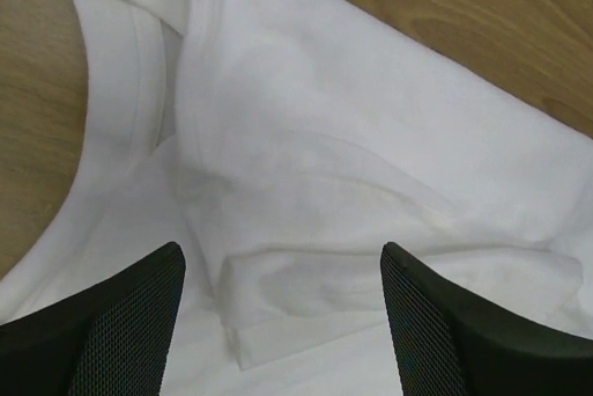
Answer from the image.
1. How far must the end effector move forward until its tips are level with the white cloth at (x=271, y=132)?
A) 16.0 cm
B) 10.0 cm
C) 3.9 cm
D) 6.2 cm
D
